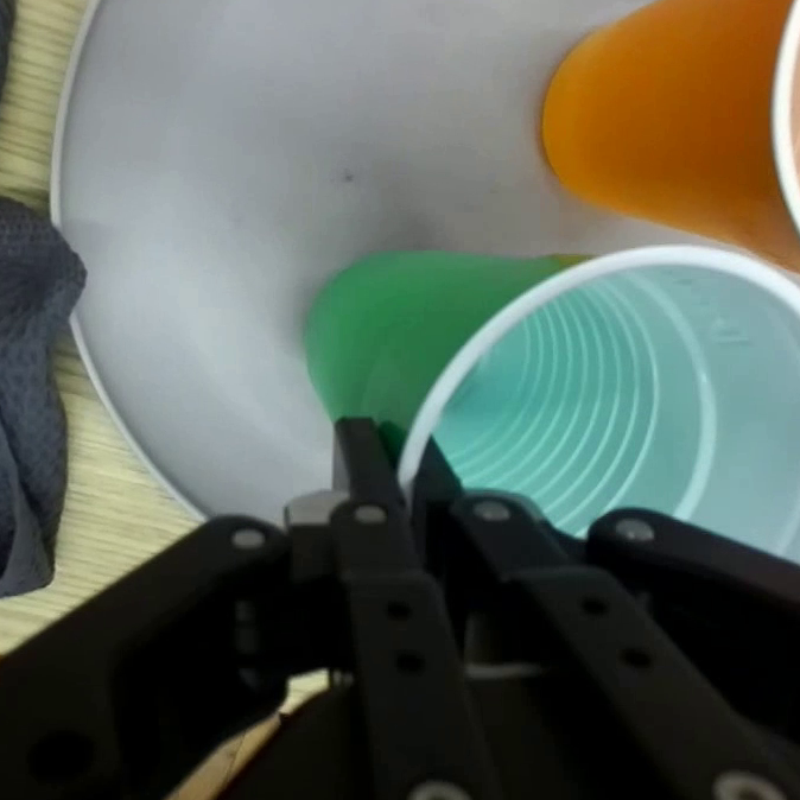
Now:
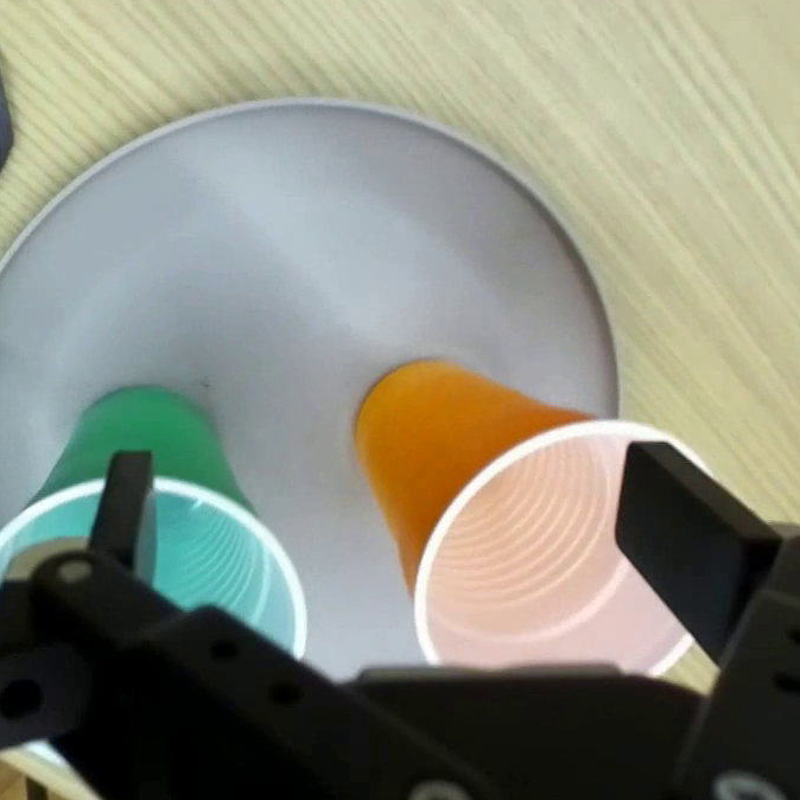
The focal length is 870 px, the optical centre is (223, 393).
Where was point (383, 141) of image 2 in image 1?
out of view
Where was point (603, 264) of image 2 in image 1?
out of view
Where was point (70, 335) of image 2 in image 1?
[168, 181]
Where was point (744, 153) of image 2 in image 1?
out of view
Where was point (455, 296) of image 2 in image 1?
out of view
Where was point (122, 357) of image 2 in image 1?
[237, 184]
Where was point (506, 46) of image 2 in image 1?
out of view
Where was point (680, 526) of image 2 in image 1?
on the gripper
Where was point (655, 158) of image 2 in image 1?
out of view
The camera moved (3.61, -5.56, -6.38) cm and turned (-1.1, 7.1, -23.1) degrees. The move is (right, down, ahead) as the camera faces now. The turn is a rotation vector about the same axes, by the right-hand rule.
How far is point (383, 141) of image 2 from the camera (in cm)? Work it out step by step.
Match in image 1: out of view, so can't triangulate
Estimated depth ≈ 30.9 cm
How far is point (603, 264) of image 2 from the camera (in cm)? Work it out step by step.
Match in image 1: out of view, so can't triangulate
Estimated depth ≈ 34.0 cm
